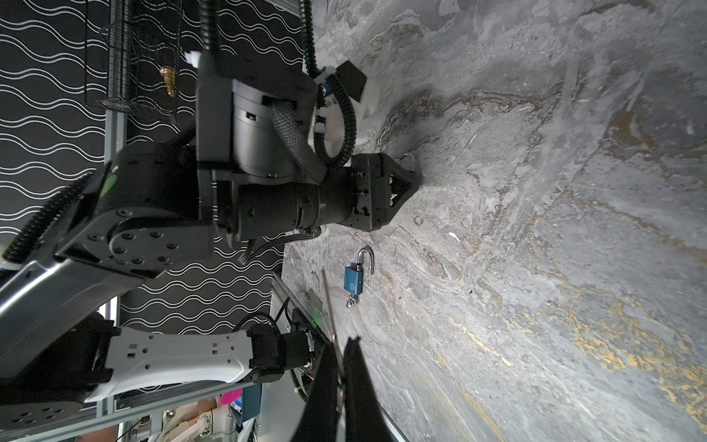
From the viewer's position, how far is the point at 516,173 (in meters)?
0.215

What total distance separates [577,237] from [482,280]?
0.262ft

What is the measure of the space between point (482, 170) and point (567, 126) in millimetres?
67

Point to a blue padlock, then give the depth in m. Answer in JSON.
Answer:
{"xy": [353, 280], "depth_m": 0.393}

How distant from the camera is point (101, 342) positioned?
292mm

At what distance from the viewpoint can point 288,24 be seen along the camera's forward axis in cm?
70.2

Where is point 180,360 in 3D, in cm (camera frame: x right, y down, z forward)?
(-21.9, 18.7, 33.9)

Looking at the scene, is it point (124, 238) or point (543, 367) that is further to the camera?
point (543, 367)

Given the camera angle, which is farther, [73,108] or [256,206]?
[73,108]

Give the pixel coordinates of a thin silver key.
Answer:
[329,306]

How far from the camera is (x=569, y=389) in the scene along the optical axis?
0.587 ft

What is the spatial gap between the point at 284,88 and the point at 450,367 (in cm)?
28.7

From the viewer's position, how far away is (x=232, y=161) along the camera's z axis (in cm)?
15.3

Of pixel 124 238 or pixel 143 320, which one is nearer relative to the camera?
pixel 124 238

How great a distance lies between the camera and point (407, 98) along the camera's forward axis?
1.086ft

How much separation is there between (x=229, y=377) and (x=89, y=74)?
0.623m

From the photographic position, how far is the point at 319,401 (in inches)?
2.57

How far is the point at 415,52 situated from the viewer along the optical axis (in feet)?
1.053

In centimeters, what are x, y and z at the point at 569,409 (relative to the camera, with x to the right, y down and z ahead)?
(16.5, 13.1, 17.8)
